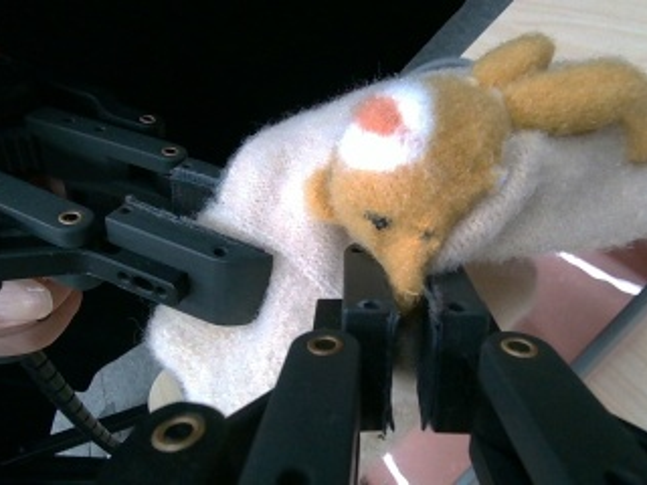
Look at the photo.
Estimate how far from the lens the orange plush animal at (x=447, y=172) is. Answer in m. A rough figure will do.
0.08 m
Please report the distance between the lens and point (x=637, y=283). Answer in m. A rough figure will do.
0.23 m
Tell me the distance from the camera to the cream glove at (x=275, y=233). Answer in m. A rough figure will do.
0.11 m
Depth of point (x=98, y=372) from the viewer? Answer in m. A rough figure will do.
1.35 m
How much greater is the camera distance to point (x=132, y=374) than to point (x=383, y=176)? Answer in m. A rough figure will do.
1.29 m
What is the depth value of point (x=176, y=156)? Answer in m. A rough figure will do.
0.14 m
Could you estimate how far point (x=73, y=172) is from the camera? Answer in m. A rough figure will do.
0.15 m
distance camera point (x=310, y=207)
Answer in m. A rough figure will do.
0.10 m
